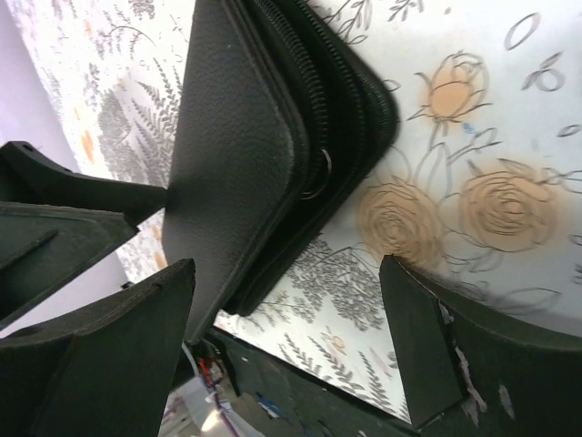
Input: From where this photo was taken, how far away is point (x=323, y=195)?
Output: I'd estimate 0.148 metres.
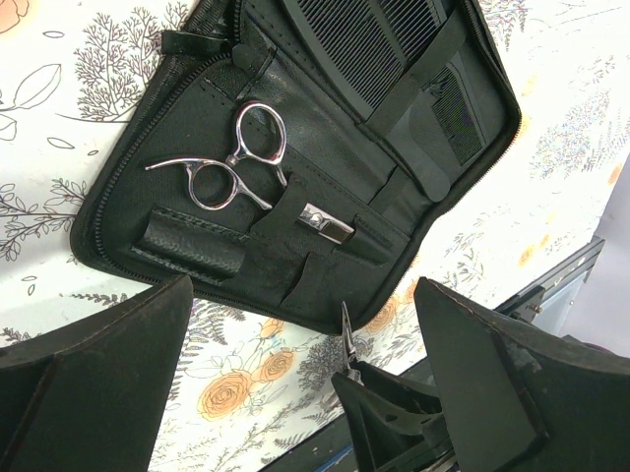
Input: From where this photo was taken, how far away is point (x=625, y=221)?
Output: I'd estimate 0.618 metres.
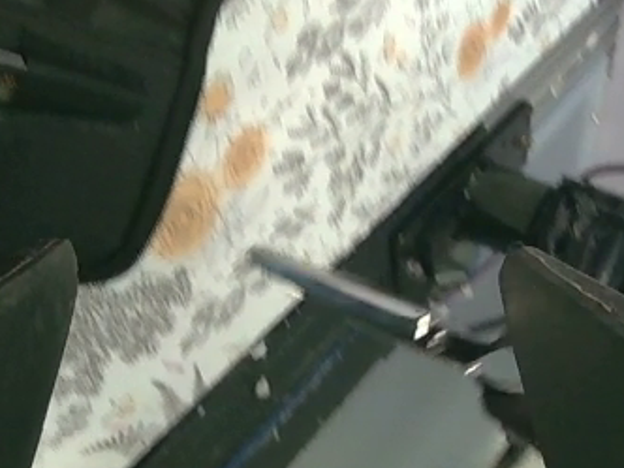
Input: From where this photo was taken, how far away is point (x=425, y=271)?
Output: I'd estimate 0.557 metres.
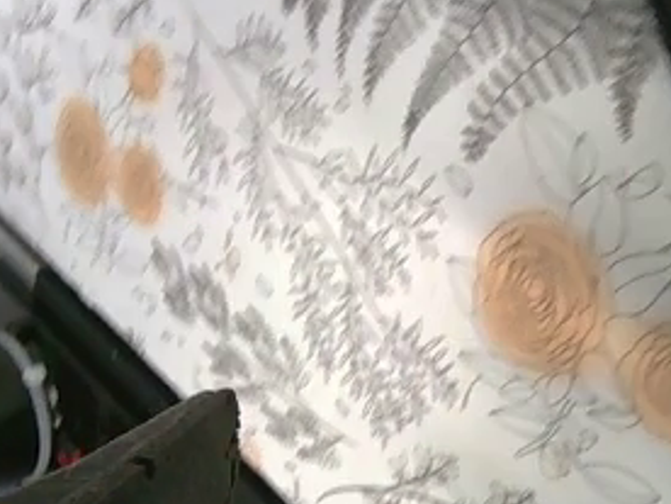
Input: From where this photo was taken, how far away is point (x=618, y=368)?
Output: I'd estimate 0.211 metres.
